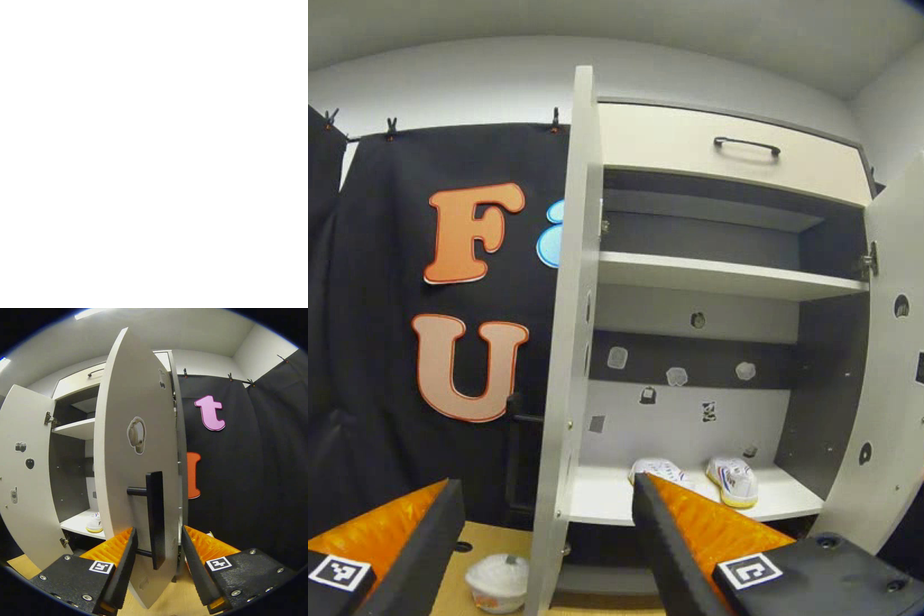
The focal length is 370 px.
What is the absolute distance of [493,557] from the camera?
1.625 feet

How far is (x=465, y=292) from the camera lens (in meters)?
0.86

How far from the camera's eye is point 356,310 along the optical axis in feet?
2.52

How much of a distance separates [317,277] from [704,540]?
93.3cm

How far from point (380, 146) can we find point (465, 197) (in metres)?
0.38

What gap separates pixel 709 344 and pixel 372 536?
0.76m

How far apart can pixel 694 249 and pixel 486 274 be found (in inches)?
20.29

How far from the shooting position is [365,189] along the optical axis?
2.606 ft

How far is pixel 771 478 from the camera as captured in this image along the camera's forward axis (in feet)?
2.14

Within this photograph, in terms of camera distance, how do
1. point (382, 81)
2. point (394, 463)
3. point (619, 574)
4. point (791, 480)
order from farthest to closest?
point (382, 81), point (394, 463), point (791, 480), point (619, 574)

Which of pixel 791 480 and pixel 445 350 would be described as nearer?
pixel 791 480

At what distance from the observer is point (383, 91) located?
1.17 metres

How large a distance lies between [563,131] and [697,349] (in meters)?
0.78

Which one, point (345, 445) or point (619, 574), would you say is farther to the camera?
point (345, 445)

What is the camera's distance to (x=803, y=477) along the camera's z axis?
601 millimetres

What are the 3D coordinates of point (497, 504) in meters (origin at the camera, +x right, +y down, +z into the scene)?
(-0.340, 0.695, 0.913)

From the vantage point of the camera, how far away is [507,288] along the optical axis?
34.70 inches

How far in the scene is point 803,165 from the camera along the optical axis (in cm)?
51.8

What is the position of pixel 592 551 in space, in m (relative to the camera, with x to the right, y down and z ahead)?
(-0.017, 0.523, 0.537)

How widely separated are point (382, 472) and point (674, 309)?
0.96 metres

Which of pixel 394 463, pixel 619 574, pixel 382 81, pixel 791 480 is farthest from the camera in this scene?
pixel 382 81

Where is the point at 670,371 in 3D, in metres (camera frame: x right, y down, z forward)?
(0.121, 0.156, 0.769)

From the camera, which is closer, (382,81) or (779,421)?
(779,421)
